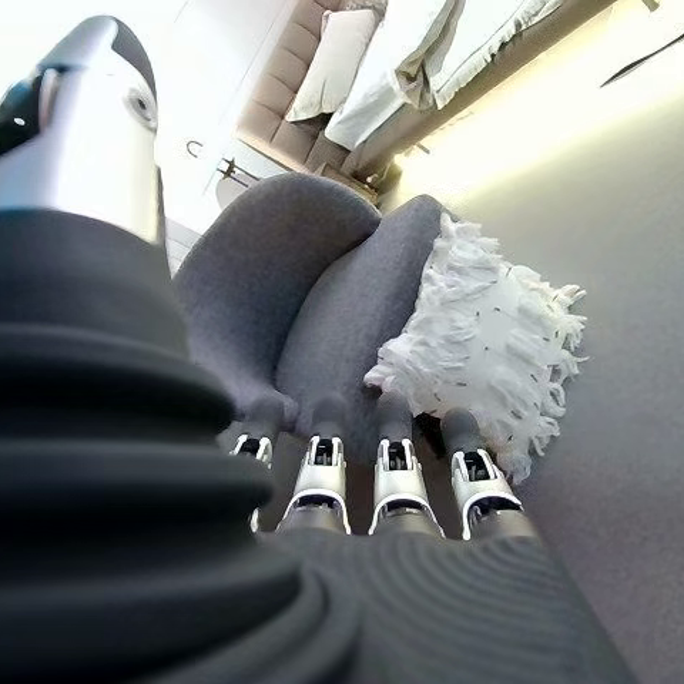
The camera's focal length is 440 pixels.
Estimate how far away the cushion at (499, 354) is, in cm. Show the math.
True span ~ 33.4 cm
Edges: (417, 304), (563, 394)
Apparent span = sqrt((563 - 417)**2 + (394 - 304)**2) = 172 px
Depth = focal length * true span / apparent span = 440 * 33.4 / 172 = 85.4 cm
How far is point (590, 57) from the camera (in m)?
1.25
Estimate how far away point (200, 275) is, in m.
1.32
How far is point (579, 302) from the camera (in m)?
0.94
